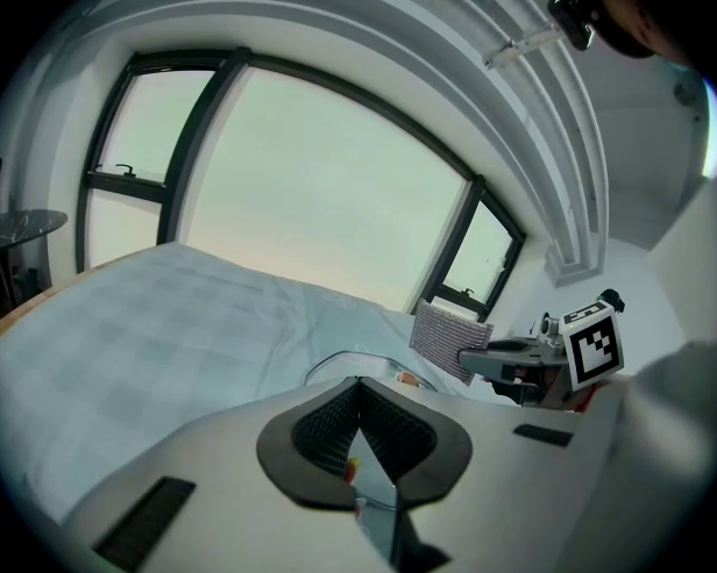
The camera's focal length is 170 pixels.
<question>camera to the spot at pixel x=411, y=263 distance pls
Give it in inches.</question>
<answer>46.1 in</answer>
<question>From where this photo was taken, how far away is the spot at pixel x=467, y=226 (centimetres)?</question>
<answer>109.6 cm</answer>
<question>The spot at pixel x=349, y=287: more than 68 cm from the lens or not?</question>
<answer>yes</answer>
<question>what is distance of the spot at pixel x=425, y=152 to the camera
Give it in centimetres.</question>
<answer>92.0 cm</answer>
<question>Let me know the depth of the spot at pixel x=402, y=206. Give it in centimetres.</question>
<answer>101.4 cm</answer>
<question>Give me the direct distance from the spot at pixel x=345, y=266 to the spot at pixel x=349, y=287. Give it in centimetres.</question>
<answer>14.2 cm</answer>
